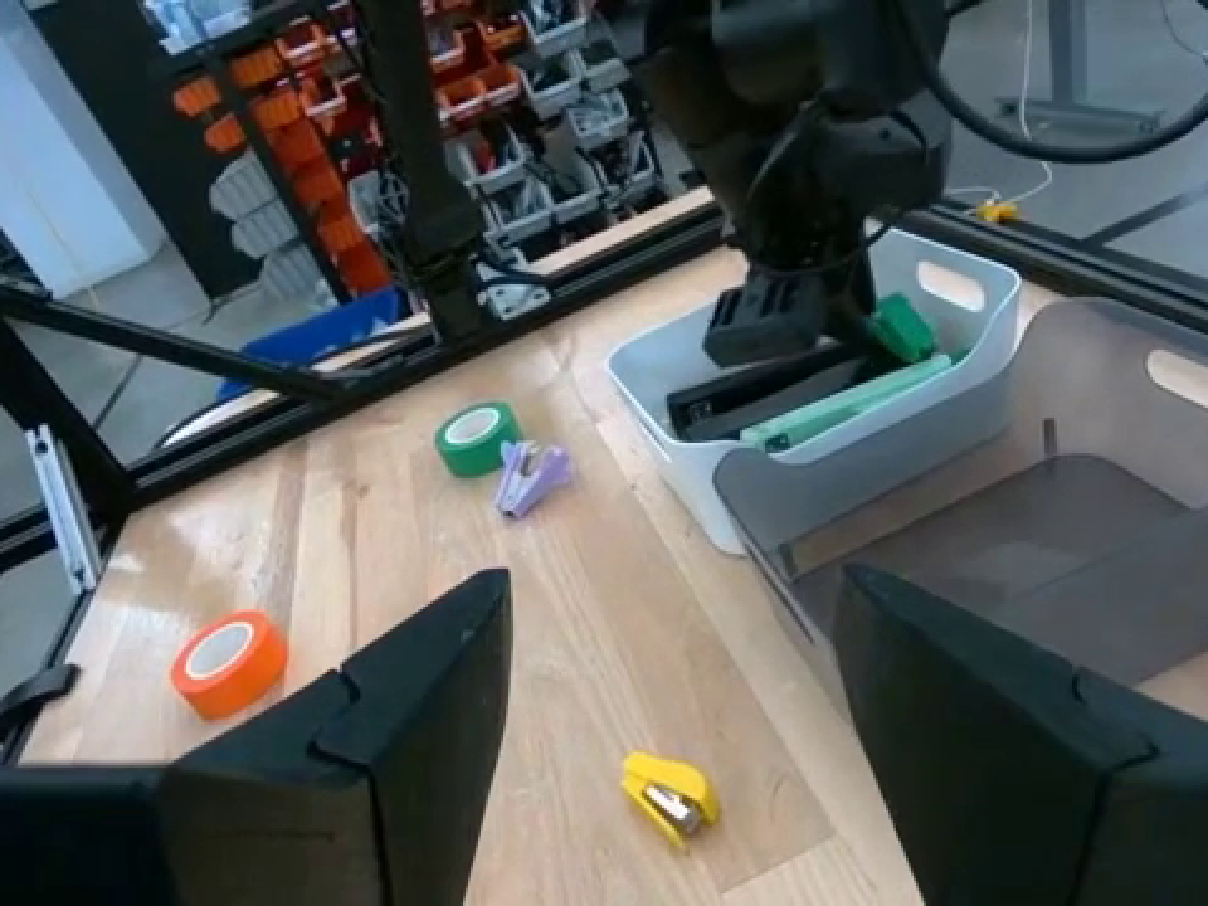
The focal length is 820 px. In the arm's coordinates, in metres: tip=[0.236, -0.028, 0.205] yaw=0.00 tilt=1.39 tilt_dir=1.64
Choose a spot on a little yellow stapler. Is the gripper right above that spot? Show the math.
Little yellow stapler: at (665, 783)
Spot straight below the gripper: below the image
Offset right in the image ≈ -0.054 m
Offset up in the image ≈ 0.118 m
Image right, in the arm's axes = (cos(yaw), sin(yaw)) = (cos(0.00), sin(0.00)) = (1.000, 0.000)
Image up, in the arm's axes = (-sin(yaw), cos(yaw)) = (0.000, 1.000)
Move = offset right · image right + offset up · image up = -0.054 · (1.000, 0.000) + 0.118 · (0.000, 1.000) = (-0.054, 0.118) m
Target = tip + move = (0.236, -0.028) + (-0.054, 0.118) = (0.182, 0.090) m
Length of the move = √((-0.054)² + 0.118²) = 0.130 m
Lined up (within 0.02 m)? 0.130 ≥ 0.02, so no
